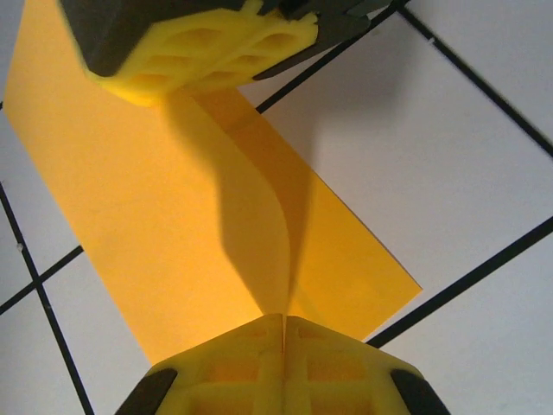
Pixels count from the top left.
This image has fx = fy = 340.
| the tile at <112, 363> depth | 14.1cm |
| fingertip centering move for the tile at <112, 363> | left by 6.9cm / down by 4.8cm |
